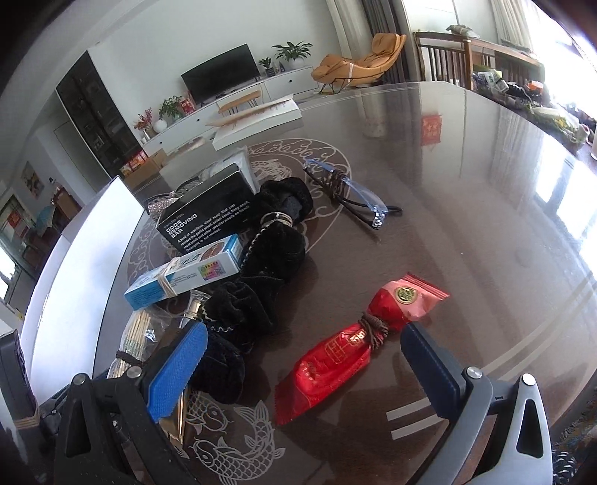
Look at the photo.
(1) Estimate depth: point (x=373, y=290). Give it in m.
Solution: The depth is 0.16 m.
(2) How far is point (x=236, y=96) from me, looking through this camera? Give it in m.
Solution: Depth: 2.18 m.
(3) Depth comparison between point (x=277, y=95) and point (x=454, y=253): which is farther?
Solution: Point (x=277, y=95), by depth.
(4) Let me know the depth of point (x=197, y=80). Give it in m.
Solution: Looks like 2.02 m.
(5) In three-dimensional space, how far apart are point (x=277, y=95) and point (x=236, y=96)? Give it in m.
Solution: 0.51 m or so.
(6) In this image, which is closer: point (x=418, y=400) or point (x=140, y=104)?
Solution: Point (x=418, y=400), it seems.
